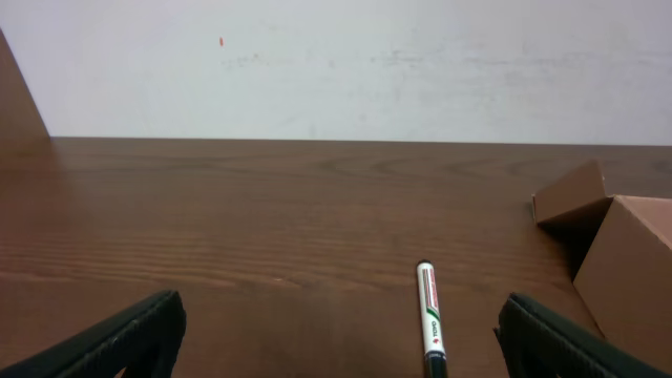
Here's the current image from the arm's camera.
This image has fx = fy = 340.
> How far is it, along the gripper's heading, from the fingertips to the box at (624, 276)?
A. 12.8 cm
B. 8.9 cm
C. 6.2 cm
A.
> Left or right: which way must the jaws travel to line up with the box at (624, 276)?
A. right
B. left
A.
